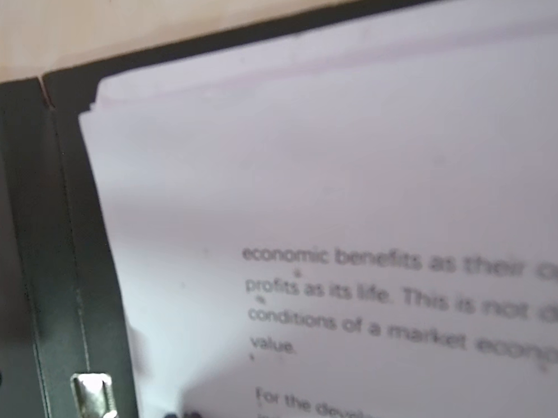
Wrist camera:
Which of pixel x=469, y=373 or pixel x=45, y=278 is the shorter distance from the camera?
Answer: pixel x=469, y=373
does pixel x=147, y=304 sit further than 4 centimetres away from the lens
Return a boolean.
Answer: true
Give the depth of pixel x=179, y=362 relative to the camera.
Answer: 9 centimetres
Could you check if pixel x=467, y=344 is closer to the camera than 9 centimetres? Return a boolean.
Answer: true
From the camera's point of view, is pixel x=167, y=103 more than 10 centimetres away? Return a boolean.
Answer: false
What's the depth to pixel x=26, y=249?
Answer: 10 centimetres
